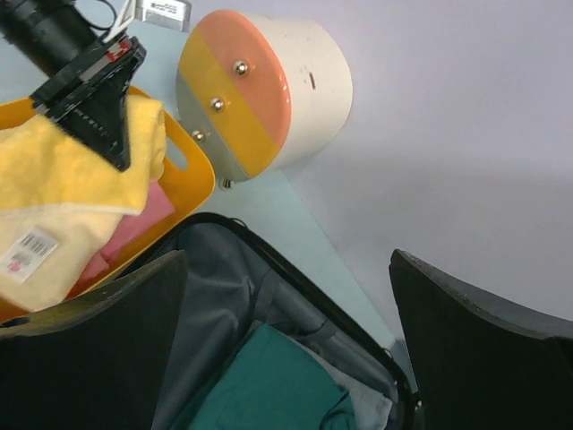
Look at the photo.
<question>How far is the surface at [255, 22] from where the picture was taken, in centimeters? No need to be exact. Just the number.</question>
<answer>45</answer>
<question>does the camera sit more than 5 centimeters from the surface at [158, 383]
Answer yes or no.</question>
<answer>yes</answer>
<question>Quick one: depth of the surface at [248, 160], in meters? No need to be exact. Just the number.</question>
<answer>0.53</answer>
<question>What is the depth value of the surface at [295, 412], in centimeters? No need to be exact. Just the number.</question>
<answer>44</answer>
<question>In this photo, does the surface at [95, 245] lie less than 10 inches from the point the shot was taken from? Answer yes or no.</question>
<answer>no</answer>
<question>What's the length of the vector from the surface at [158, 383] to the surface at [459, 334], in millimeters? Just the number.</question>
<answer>97</answer>
